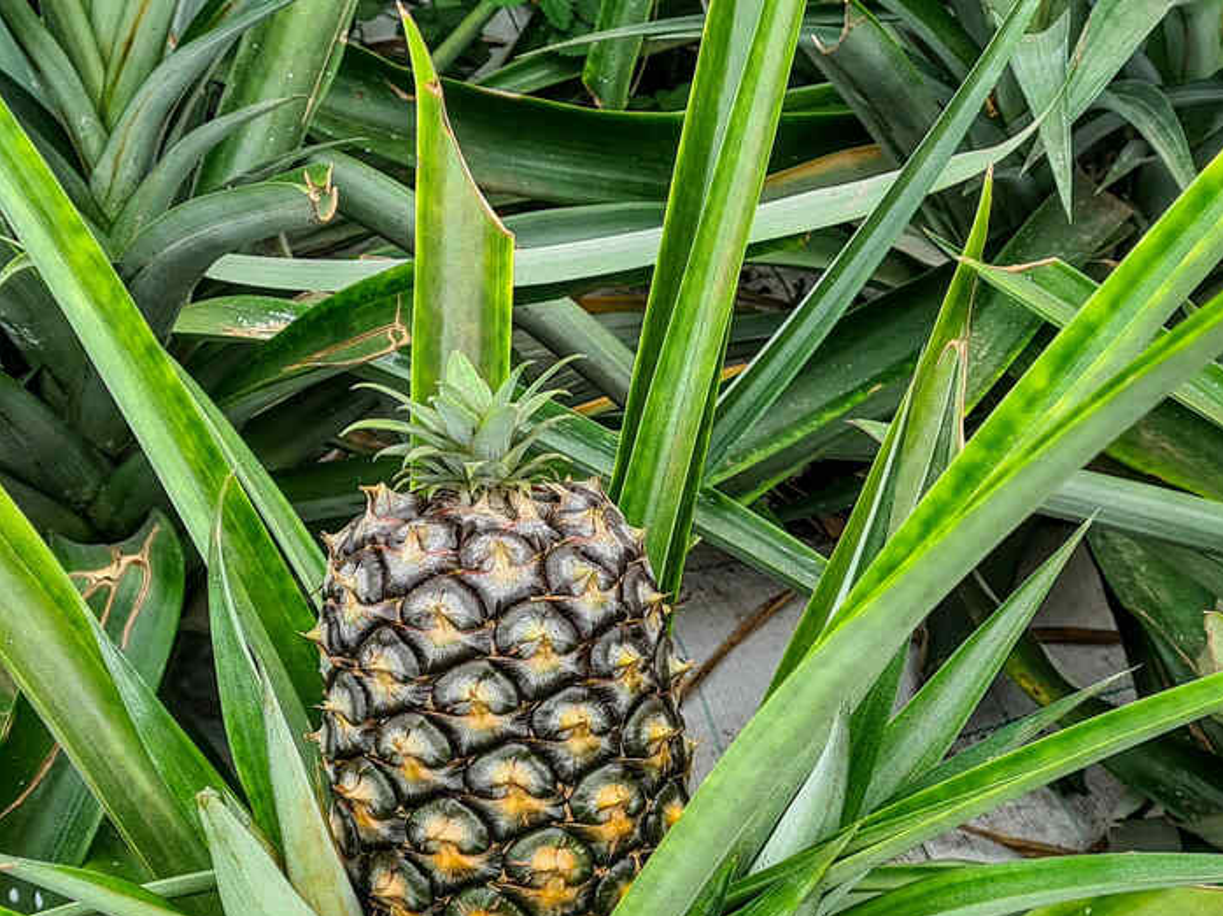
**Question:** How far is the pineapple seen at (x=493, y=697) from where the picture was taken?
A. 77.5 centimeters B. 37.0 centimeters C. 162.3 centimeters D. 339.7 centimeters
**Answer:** A

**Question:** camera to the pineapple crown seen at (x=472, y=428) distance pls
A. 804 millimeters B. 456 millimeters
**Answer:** A

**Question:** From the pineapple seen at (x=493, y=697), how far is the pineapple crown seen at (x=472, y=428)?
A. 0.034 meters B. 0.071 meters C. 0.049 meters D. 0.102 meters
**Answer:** D

